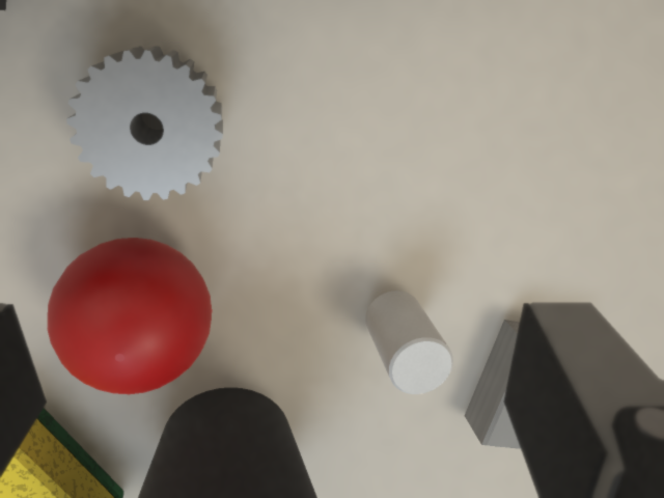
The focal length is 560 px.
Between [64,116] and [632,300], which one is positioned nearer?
[64,116]

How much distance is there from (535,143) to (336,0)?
0.09m

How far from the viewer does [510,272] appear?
218mm

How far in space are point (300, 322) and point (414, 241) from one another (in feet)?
0.17

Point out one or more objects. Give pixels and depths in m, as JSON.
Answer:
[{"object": "cylinder", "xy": [408, 342], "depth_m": 0.180}, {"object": "gear", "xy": [138, 143], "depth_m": 0.154}, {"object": "ball", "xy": [129, 315], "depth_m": 0.149}]

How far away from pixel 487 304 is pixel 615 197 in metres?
0.06

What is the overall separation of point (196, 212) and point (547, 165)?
12.6 cm

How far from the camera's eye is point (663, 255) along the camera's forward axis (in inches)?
8.96

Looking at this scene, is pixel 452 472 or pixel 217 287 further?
pixel 452 472

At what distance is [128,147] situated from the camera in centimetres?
15.4

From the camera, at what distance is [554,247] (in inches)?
8.54

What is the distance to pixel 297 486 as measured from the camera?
0.568 ft

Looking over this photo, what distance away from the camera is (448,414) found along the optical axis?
0.787 feet

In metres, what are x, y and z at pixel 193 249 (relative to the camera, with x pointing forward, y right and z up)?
(0.192, -0.047, 0.000)

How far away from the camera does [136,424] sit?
0.21 m

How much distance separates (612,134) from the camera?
20.3cm

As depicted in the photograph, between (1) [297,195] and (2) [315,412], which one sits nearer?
(1) [297,195]

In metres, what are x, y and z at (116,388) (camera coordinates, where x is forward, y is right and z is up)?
(0.158, -0.061, -0.039)
